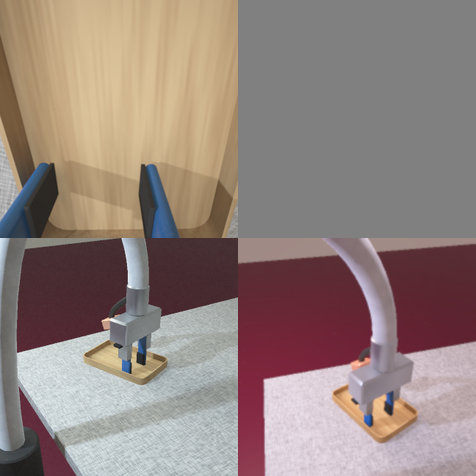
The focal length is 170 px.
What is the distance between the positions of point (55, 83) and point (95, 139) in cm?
3.6

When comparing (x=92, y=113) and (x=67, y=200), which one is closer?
(x=92, y=113)

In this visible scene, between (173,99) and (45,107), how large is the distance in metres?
0.07

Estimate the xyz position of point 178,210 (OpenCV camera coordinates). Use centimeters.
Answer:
(4.1, 6.2, 11.5)

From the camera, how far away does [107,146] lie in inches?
3.82

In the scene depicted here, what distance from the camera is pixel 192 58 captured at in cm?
7.9

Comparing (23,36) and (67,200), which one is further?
(67,200)

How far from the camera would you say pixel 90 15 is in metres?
0.07

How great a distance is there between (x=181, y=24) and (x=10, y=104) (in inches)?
3.45

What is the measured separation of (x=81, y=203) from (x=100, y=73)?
87 millimetres

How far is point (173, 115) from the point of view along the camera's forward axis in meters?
0.09

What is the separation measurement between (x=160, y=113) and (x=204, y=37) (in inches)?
1.58

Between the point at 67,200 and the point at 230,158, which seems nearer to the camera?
the point at 230,158

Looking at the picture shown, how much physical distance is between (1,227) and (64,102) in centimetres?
5.6

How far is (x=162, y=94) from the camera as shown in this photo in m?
0.09

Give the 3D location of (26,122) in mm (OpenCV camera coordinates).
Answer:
(-50, 2, 92)

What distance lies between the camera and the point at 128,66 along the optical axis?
81mm

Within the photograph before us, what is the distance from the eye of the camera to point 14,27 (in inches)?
2.97

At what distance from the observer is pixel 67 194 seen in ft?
0.36

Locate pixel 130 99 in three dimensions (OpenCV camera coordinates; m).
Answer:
(0.006, -0.010, 0.087)

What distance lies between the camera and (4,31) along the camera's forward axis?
0.249ft
